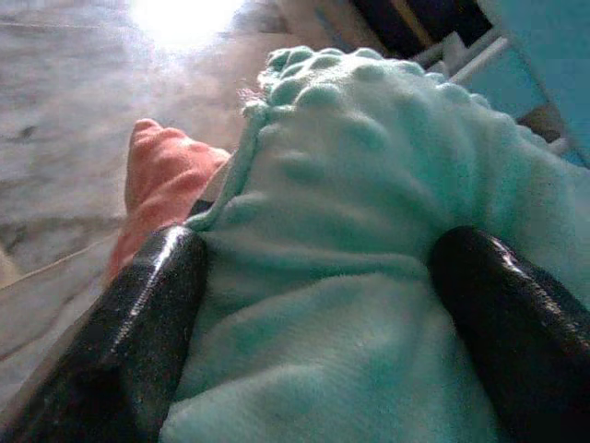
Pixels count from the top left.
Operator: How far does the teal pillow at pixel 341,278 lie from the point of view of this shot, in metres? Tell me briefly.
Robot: Looks like 0.082 metres.
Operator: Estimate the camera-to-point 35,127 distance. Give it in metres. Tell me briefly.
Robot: Point 35,127 sits about 0.490 metres away.
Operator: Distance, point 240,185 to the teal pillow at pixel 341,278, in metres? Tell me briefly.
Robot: Close to 0.039 metres.
